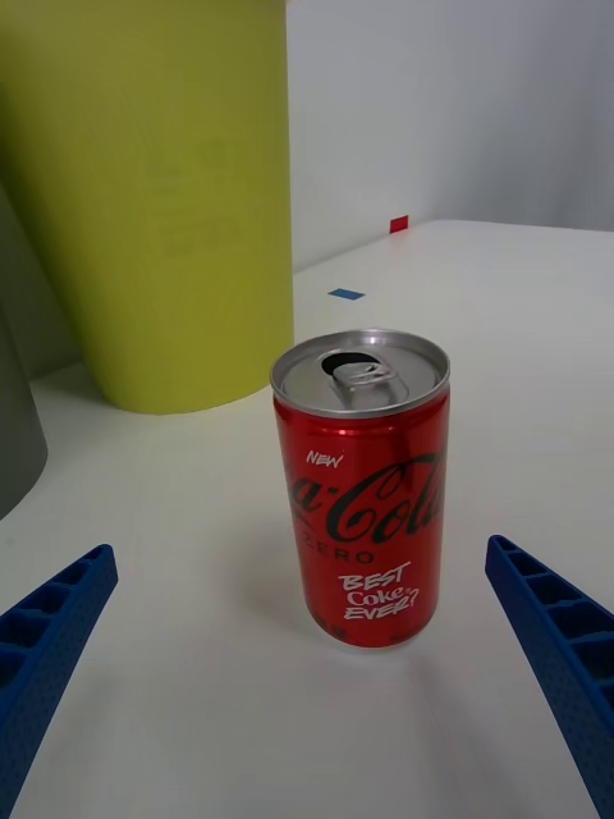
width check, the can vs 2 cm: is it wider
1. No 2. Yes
2
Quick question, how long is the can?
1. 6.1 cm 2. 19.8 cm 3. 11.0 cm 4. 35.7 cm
3
